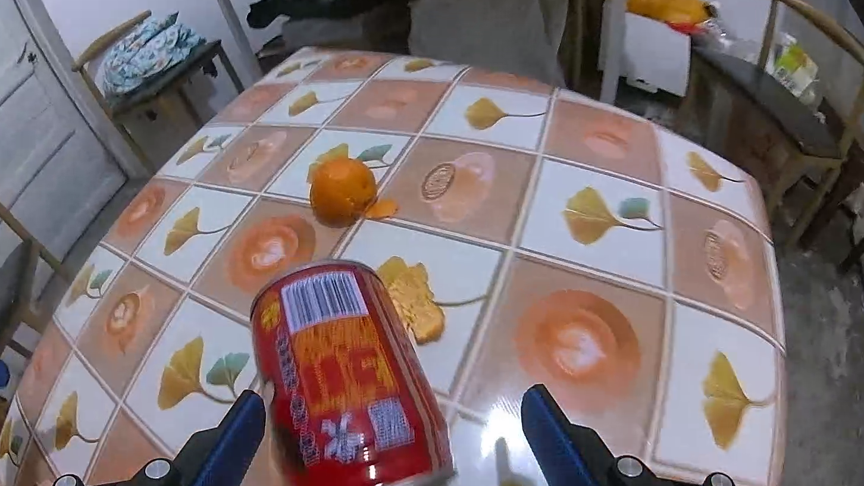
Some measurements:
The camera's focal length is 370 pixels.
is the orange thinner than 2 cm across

No

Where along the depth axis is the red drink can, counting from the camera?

Approx. 11.1 cm

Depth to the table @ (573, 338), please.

Approx. 16.8 cm

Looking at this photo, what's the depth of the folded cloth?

Approx. 88.2 cm

